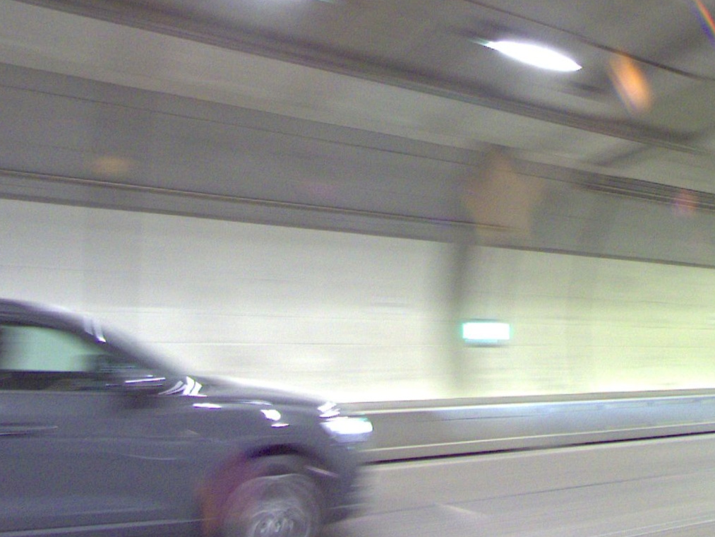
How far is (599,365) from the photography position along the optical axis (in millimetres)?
15465

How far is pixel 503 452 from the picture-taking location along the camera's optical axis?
8.10 metres

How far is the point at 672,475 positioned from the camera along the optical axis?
22.8 feet

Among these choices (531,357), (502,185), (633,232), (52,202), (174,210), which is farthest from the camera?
(633,232)

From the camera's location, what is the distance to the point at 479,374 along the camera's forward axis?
13.9 meters

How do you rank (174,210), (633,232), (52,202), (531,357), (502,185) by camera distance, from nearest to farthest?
(52,202) → (174,210) → (502,185) → (531,357) → (633,232)

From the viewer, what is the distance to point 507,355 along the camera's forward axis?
1433 centimetres

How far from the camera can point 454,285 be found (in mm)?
13770

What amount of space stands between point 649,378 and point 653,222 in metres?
3.55

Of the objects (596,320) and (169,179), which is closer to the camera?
(169,179)

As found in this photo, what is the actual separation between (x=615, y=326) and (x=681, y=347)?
7.81ft

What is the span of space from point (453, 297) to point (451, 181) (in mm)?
2272

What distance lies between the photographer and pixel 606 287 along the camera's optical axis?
51.6 ft

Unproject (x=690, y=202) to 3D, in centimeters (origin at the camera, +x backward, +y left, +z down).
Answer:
(-1571, -769, -147)

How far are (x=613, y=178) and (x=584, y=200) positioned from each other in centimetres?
72

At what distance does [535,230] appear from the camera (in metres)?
14.4

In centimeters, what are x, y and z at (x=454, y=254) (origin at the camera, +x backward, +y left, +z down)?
(-1370, -195, -27)

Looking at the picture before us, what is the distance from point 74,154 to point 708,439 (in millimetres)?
9837

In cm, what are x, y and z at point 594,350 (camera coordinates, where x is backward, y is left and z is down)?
(-1554, -546, 181)

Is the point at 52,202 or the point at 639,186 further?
the point at 639,186

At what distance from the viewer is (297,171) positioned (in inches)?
465

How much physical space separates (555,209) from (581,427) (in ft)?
21.5

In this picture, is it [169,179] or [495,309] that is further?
[495,309]
